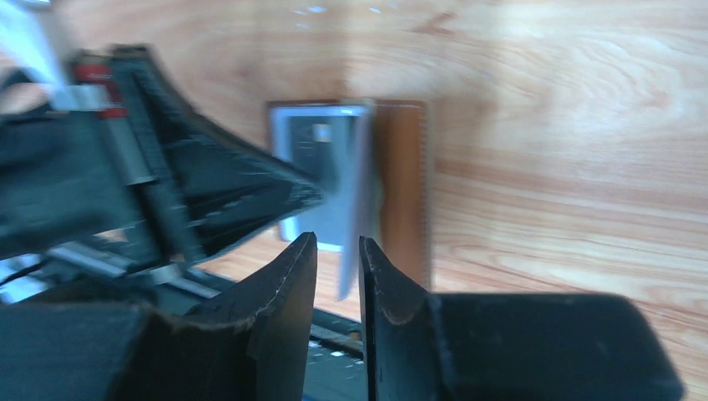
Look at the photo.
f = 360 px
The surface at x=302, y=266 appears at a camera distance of 0.111 m.
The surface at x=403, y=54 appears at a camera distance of 0.203 m.
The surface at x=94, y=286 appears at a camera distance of 0.385 m.
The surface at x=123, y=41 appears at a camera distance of 0.288 m.
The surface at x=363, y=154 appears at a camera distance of 0.213 m.
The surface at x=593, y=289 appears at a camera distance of 0.196 m.
